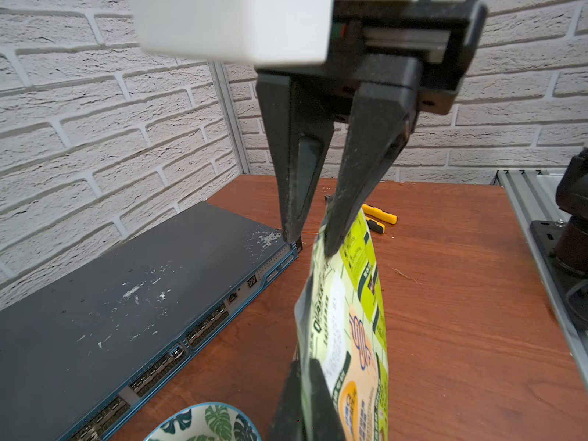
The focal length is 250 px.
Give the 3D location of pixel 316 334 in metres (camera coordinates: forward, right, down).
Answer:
(0.094, 0.009, 0.041)

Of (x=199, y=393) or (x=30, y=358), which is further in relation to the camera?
(x=30, y=358)

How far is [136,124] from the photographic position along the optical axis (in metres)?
0.56

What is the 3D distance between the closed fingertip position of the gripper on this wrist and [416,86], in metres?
0.12

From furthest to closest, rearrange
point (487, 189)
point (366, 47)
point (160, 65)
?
point (160, 65) > point (487, 189) > point (366, 47)

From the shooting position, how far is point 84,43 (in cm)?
46.8

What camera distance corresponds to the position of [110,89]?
508mm

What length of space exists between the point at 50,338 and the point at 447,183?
0.75 meters

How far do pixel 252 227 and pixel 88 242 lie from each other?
13.16 inches

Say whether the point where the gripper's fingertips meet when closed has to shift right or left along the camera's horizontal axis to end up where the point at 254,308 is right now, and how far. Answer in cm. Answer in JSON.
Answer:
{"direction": "left", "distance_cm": 6.1}

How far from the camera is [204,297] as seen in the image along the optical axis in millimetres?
337

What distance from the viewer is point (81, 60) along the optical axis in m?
0.47

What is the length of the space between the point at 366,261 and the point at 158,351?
0.845ft

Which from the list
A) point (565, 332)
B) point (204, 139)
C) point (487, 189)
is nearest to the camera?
point (565, 332)

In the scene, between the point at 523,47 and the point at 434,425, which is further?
the point at 523,47

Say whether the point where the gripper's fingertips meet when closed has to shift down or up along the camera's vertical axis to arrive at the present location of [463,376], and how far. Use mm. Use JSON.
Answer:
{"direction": "down", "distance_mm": 100}

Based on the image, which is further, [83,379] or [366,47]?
[83,379]

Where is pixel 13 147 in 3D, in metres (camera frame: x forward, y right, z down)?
(0.407, -0.428, -0.105)

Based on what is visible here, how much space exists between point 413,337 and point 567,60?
0.56 m

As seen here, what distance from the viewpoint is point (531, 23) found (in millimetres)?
430

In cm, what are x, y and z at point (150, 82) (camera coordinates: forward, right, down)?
(57.1, -31.3, -28.3)

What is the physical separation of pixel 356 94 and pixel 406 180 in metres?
0.61

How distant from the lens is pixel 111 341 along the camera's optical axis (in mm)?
308

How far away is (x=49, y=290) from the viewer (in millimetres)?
417

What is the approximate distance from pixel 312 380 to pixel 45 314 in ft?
1.55

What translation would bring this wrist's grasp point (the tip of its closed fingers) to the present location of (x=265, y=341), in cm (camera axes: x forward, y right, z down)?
(22.2, -4.0, 9.2)

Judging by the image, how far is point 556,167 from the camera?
19.90 inches
